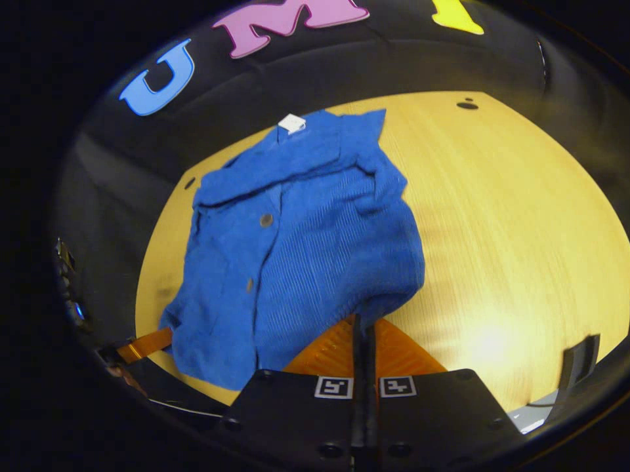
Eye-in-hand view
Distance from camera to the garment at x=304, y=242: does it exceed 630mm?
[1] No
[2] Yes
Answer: 1
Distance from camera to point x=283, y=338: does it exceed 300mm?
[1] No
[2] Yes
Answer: 1
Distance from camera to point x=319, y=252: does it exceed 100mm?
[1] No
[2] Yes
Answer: 2
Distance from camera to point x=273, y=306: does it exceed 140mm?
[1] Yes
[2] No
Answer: 1
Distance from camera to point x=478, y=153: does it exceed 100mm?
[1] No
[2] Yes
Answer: 2
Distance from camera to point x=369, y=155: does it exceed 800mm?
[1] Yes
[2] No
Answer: 2
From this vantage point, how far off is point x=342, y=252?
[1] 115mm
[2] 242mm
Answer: 2
